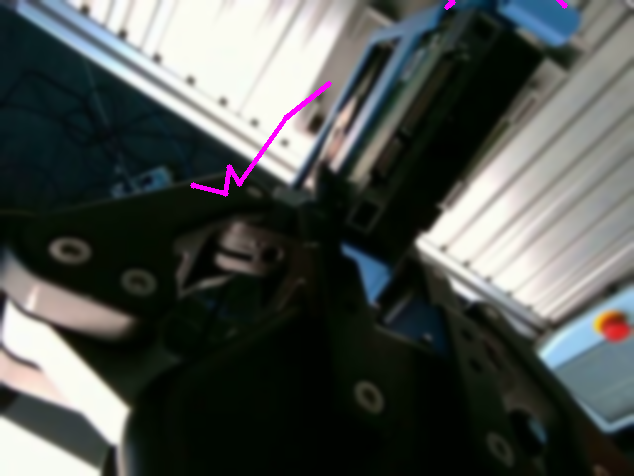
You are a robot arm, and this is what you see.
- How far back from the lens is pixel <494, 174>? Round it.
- 45 centimeters or so.
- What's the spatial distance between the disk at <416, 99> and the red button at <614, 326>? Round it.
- I'd say 51 centimeters.
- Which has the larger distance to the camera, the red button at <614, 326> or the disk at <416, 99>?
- That's the red button.
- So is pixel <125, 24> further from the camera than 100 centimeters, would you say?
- no
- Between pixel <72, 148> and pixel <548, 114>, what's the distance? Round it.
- approx 140 centimeters
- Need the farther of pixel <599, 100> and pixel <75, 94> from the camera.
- It would be pixel <75, 94>.
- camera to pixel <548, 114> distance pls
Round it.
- Approximately 41 centimeters.
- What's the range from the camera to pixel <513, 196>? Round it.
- It's 46 centimeters away.
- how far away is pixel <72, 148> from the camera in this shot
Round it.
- Approximately 131 centimeters.
